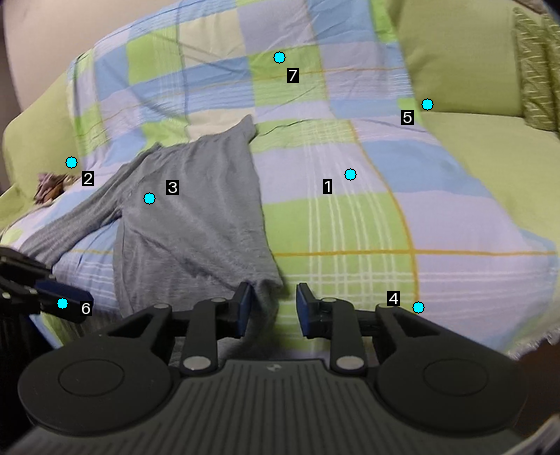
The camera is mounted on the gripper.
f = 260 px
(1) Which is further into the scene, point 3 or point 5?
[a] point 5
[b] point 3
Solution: [a] point 5
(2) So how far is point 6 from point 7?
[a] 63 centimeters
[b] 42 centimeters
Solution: [a] 63 centimeters
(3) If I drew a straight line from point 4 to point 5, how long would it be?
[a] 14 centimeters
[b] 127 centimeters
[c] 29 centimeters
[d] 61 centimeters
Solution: [d] 61 centimeters
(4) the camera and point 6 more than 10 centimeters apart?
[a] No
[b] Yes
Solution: [b] Yes
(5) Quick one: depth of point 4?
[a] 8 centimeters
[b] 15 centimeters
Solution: [b] 15 centimeters
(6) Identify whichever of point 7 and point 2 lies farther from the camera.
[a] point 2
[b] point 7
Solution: [a] point 2
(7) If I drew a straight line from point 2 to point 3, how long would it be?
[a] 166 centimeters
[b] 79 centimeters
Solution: [b] 79 centimeters
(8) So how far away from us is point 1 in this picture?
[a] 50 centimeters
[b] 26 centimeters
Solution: [b] 26 centimeters
